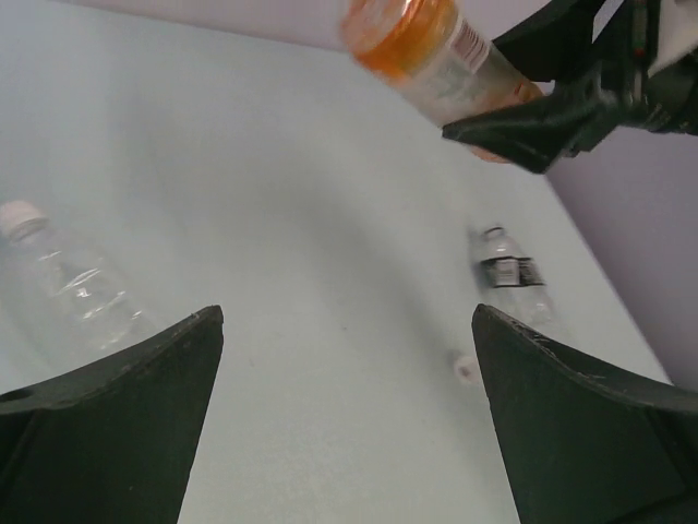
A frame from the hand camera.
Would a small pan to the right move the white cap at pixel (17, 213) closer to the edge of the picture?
Yes

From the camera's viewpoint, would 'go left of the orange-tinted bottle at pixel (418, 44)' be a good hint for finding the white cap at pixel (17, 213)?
Yes

